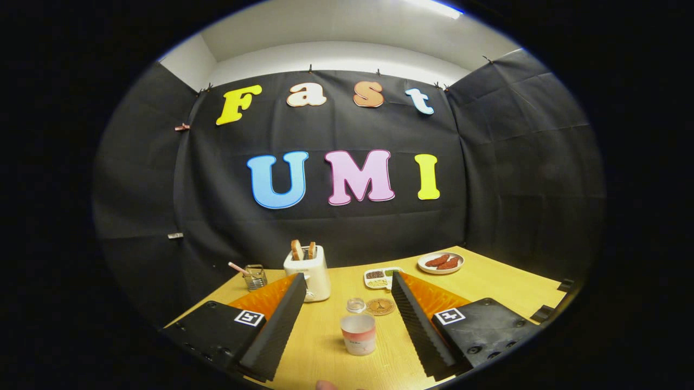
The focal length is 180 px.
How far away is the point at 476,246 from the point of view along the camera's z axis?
3.256 ft

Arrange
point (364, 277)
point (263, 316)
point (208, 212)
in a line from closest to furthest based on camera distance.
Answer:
point (263, 316) → point (364, 277) → point (208, 212)

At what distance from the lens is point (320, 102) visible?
2.755ft

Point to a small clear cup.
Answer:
(355, 304)

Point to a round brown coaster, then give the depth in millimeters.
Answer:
[379,307], 405 millimeters

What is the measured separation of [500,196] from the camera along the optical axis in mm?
822

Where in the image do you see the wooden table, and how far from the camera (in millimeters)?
(487,286), 379 millimeters

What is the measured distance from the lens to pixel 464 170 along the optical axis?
1.067 m

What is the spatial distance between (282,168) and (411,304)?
82.8cm

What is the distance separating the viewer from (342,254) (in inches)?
32.99

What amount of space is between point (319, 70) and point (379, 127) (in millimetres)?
632

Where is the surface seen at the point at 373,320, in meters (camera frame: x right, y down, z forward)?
(0.037, 0.235, 0.237)

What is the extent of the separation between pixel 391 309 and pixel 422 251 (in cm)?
64.2

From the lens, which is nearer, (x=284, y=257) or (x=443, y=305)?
(x=443, y=305)

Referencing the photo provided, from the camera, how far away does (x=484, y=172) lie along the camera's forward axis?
0.923 meters

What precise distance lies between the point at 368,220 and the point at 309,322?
612mm

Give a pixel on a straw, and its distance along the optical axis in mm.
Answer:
[236,268], 451 mm

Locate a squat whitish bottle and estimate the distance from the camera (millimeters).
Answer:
(358, 335), 217 millimeters

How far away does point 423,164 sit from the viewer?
96.1 cm

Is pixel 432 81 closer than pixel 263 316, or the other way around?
pixel 263 316

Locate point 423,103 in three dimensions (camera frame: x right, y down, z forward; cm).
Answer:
(50.6, -79.7, 99.8)

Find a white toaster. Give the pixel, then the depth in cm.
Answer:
(308, 273), 45.2 cm

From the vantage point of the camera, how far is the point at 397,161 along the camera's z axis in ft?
3.015
